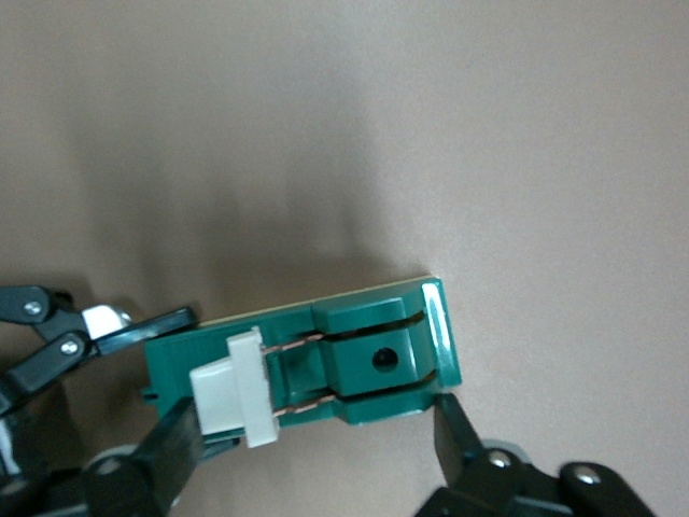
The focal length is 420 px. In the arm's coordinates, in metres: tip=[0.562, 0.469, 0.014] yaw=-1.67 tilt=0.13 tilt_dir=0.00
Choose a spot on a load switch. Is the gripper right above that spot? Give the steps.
Load switch: pixel (322, 361)
Spot straight below the gripper: (319, 411)
Gap right in the image ≈ 0.002 m
Gap up in the image ≈ 0.022 m
Image right, in the arm's axes = (cos(yaw), sin(yaw)) = (cos(-1.67), sin(-1.67)) = (-0.099, -0.995)
Image up, in the arm's axes = (-sin(yaw), cos(yaw)) = (0.995, -0.099)
Move = gap right × image right + gap up × image up = 0.002 × (-0.099, -0.995) + 0.022 × (0.995, -0.099) = (0.022, -0.004) m
New position = tip + move = (0.562, 0.469) + (0.022, -0.004) = (0.584, 0.465) m
Length of the move = √(0.022² + (-0.004)²) = 0.022 m
Lined up (within 0.02 m)? 0.022 ≥ 0.02, so no
